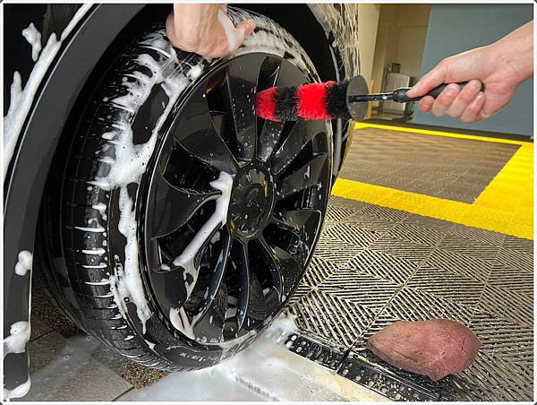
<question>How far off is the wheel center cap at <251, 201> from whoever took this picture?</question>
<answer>It's 1.444 metres away.</answer>
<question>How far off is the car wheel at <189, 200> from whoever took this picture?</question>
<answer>It's 1.312 metres away.</answer>
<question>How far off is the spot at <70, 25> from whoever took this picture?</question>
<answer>It's 1.087 metres away.</answer>
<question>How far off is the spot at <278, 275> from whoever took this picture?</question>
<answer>It's 1.567 metres away.</answer>
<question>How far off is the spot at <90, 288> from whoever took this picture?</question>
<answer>It's 1.235 metres away.</answer>
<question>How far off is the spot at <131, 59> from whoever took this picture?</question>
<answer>It's 1.231 metres away.</answer>
